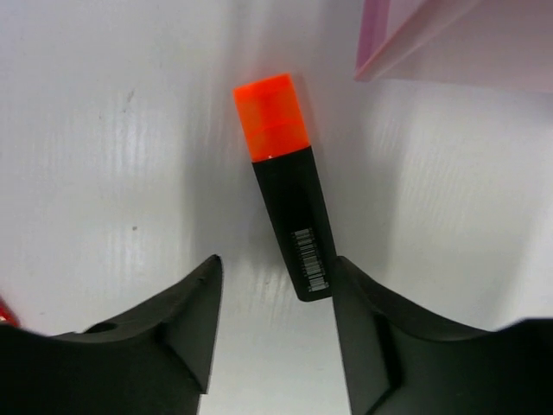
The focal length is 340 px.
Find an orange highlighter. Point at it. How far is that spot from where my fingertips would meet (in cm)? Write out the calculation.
Where the fingertips would meet: pixel (276, 261), depth ≈ 14.9 cm
Orange highlighter: pixel (282, 160), depth ≈ 14.5 cm
Forward = object depth - fingertip depth = 14.5 - 14.9 = -0.4 cm
Right of the fingertips ≈ 0.3 cm
Down from the fingertips ≈ -4.3 cm
Total distance = √(forward² + right² + down²) = √((-0.4)² + 0.3² + (-4.3)²) = 4.3 cm
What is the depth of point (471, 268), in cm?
17.0
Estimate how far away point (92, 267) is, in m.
0.179
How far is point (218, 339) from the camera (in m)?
0.186
